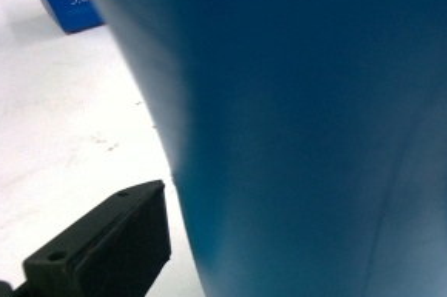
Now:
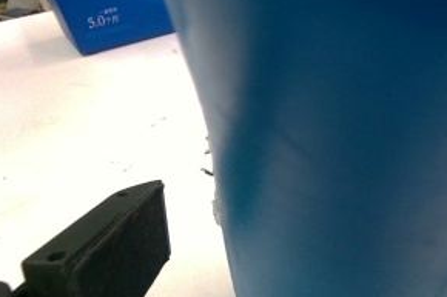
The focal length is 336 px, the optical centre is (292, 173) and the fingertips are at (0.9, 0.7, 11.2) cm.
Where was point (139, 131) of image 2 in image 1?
[125, 110]
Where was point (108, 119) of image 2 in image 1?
[94, 98]
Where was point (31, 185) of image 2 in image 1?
[16, 165]
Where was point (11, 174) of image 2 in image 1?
out of view
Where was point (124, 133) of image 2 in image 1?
[110, 112]
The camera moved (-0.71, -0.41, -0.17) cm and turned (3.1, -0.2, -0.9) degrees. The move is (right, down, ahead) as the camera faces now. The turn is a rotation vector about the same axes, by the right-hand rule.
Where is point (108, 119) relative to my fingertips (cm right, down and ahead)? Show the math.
Same point in image 1: (94, 98)
Lens distortion: small
With the camera's turn undone = (94, 98) rotated by (-3.1, 0.2, 0.9) degrees = (99, 114)
Disparity in x = 99 - 108 = -9 px, too small to triangulate
Depth ≈ 27.1 cm
Right of the camera = (x - centre x) * depth / focal length = (108 - 292) * 27.1 / 336 = -14.8 cm
Down from the camera = (y - centre y) * depth / focal length = (119 - 173) * 27.1 / 336 = -4.4 cm
From the fingertips = (right, down, depth) - fingertips = (-14.8, -4.4, 27.1) - (0.9, 0.7, 11.2) = (-15.7, -5.1, 15.9) cm
Between the fingers? no
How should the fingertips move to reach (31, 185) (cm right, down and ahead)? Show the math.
Same point in image 1: (16, 165)
Lens distortion: small
With the camera's turn undone = (16, 165) rotated by (-3.1, 0.2, 0.9) degrees = (18, 179)
Disparity in x = 18 - 31 = -13 px
Pixels from centre = 18 - 292 = -274 px
Depth = (focal length * move right - pixels from centre * move ahead) / disparity = (336 * (-0.71) - (-274) * (-0.17)) / (-13) = (-238.56 - 46.58) / (-13) = -285.14 / (-13) = 21.9 cm
Right of the camera ≈ -17.2 cm
Down from the camera ≈ 0.8 cm
From the fingertips = (right, down, depth) - fingertips = (-17.2, 0.8, 21.9) - (0.9, 0.7, 11.2) = (-18.1, 0.1, 10.7) cm
Between the fingers? no
